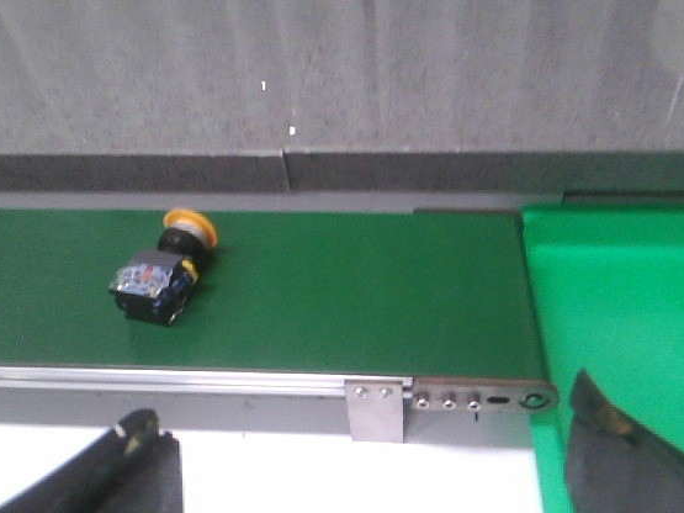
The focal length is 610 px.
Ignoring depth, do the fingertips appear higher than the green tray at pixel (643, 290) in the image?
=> No.
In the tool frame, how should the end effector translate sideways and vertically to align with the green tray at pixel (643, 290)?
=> Go 22 centimetres right and 10 centimetres down.
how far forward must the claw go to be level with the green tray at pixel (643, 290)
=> About 34 centimetres along the axis.
